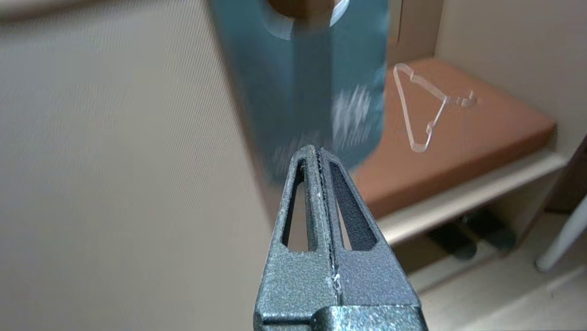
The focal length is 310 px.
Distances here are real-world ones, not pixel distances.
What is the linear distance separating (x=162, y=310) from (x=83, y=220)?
6.15 inches

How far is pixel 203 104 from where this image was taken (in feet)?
0.730

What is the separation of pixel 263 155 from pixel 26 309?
0.256 m

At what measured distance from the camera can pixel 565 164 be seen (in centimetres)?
77.4

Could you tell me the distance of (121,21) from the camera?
0.177 m

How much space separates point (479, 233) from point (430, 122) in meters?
0.482

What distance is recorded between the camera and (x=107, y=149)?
0.214 metres

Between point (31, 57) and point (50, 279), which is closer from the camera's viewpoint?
point (31, 57)

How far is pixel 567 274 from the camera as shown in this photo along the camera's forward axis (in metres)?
0.993

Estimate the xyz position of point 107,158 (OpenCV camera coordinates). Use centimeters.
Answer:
(-13.1, -0.5, 21.8)

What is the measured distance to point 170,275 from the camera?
313mm

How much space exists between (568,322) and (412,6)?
3.312ft

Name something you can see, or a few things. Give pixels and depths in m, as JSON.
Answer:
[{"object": "blurred sign", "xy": [306, 87], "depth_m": 0.177}]

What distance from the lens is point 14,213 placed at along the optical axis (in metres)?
0.212

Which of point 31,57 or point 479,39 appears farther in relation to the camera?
point 479,39

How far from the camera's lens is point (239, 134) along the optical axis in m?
0.247

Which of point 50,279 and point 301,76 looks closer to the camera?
point 301,76

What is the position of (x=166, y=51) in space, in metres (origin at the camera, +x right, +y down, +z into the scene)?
(-0.079, -0.071, 0.194)
